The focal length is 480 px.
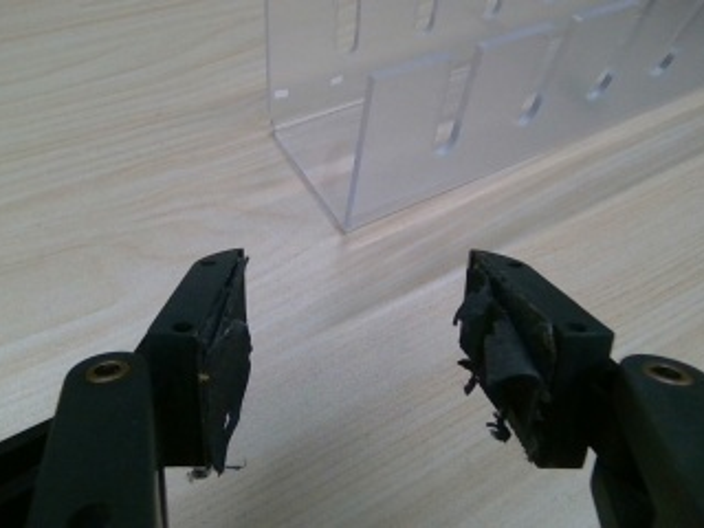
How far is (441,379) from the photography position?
157 mm

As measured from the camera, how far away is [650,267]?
0.194m

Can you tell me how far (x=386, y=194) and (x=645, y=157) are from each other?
141 mm

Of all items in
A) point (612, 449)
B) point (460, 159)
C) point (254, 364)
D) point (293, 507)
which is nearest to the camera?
point (612, 449)

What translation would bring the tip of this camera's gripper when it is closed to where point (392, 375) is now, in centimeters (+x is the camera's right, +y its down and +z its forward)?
(1.2, 2.8, 4.1)

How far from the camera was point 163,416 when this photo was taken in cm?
7.2

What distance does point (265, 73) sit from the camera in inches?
9.36

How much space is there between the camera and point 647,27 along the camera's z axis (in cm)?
18.1

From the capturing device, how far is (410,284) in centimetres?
17.6

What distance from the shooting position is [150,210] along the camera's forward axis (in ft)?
0.595

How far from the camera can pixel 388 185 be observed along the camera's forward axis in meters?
0.167

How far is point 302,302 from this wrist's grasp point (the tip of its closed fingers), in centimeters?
5.6

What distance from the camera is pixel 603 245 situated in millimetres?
198

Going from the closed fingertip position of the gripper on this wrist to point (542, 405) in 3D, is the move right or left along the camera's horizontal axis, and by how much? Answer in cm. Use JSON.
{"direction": "right", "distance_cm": 2.9}

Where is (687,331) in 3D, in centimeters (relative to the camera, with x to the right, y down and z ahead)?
(12.0, 2.4, 17.9)

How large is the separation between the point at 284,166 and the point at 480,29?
0.378ft

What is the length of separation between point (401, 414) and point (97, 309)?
4.17 inches

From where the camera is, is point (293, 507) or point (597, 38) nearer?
point (293, 507)

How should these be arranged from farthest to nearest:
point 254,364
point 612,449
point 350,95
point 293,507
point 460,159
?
point 350,95
point 460,159
point 254,364
point 293,507
point 612,449

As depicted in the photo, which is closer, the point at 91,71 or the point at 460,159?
the point at 460,159

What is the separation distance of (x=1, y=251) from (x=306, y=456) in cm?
13.1

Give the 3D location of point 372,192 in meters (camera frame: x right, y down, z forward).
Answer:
(0.007, -0.025, 0.165)

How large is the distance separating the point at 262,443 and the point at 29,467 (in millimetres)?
83

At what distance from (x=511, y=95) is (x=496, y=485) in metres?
0.124

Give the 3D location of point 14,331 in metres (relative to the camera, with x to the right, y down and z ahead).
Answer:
(-0.110, 0.022, 0.147)

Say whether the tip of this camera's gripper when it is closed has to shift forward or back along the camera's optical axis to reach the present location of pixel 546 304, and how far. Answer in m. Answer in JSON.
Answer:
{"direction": "back", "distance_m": 0.032}

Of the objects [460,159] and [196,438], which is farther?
[460,159]
